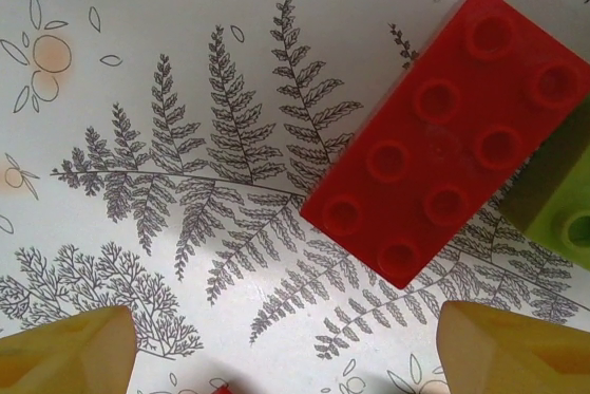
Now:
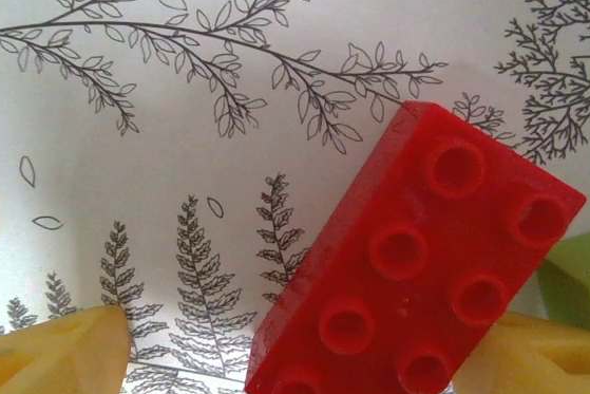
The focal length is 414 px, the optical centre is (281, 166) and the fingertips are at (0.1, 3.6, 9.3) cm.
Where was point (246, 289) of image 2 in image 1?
[266, 103]
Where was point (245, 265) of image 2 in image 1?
[263, 82]
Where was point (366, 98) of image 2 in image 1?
out of view
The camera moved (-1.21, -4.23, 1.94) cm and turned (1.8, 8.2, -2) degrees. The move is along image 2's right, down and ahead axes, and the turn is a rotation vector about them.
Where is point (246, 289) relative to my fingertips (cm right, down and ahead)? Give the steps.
Same point in image 1: (266, 103)
Lens distortion: small
Without the rotation = (266, 103) rotated by (-1.8, -8.2, 2) degrees = (208, 114)
Disparity in y = 114 - 289 = -175 px
Pixels from centre = 114 - 166 = -52 px
Depth = (focal length * move down - pixels from centre * move ahead) / disparity = (414 * (-4.23) - (-52) * 1.94) / (-175) = (-1751.22 - (-100.88)) / (-175) = -1650.34 / (-175) = 9.4 cm
Right of the camera = (x - centre x) * depth / focal length = (246 - 281) * 9.4 / 414 = -0.8 cm
Down from the camera = (y - centre y) * depth / focal length = (289 - 166) * 9.4 / 414 = 2.8 cm
From the fingertips = (right, down, depth) - fingertips = (-0.8, 2.8, 9.4) - (0.1, 3.6, 9.3) = (-0.9, -0.8, 0.1) cm
Would the fingertips close on that exact spot? yes
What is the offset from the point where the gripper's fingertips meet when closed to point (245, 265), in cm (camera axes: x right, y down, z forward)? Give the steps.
Same point in image 1: (263, 82)
Lens distortion: small
Without the rotation = (263, 82) rotated by (-1.8, -8.2, 2) degrees = (206, 93)
Disparity in y = 93 - 265 = -172 px
Pixels from centre = 93 - 166 = -73 px
Depth = (focal length * move down - pixels from centre * move ahead) / disparity = (414 * (-4.23) - (-73) * 1.94) / (-172) = (-1751.22 - (-141.62)) / (-172) = -1609.6 / (-172) = 9.4 cm
Right of the camera = (x - centre x) * depth / focal length = (245 - 281) * 9.4 / 414 = -0.8 cm
Down from the camera = (y - centre y) * depth / focal length = (265 - 166) * 9.4 / 414 = 2.2 cm
From the fingertips = (right, down, depth) - fingertips = (-0.8, 2.2, 9.4) - (0.1, 3.6, 9.3) = (-0.9, -1.4, 0.1) cm
Would the fingertips close on that exact spot? maybe
